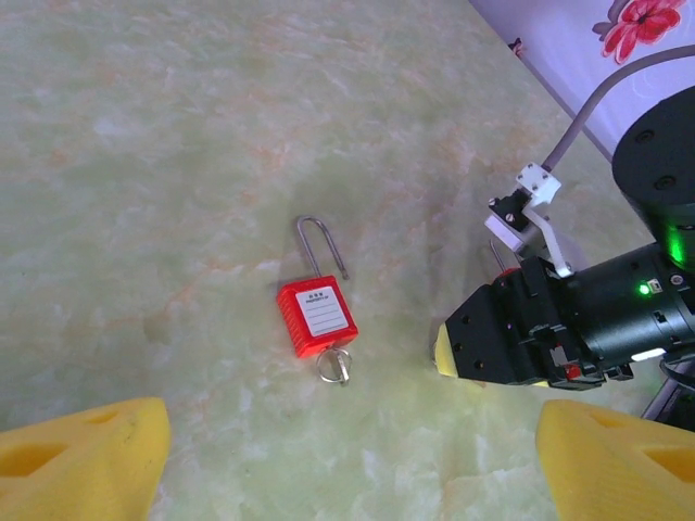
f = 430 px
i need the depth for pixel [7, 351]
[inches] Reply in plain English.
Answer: The depth of pixel [7, 351] is 8.3 inches.
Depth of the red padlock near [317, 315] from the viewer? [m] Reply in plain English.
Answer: From the viewpoint of this photo, the red padlock near [317, 315] is 0.271 meters away.
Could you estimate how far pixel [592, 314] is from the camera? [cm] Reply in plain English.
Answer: Along the camera's viewing axis, pixel [592, 314] is 22.5 centimeters out.
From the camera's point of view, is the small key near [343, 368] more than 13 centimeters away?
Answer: Yes
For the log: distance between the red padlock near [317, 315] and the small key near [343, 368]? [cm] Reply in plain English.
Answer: A straight line from the red padlock near [317, 315] to the small key near [343, 368] would be 3.7 centimeters long.
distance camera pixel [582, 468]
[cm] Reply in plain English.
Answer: Seen from the camera, pixel [582, 468] lies at a depth of 7.7 centimeters.
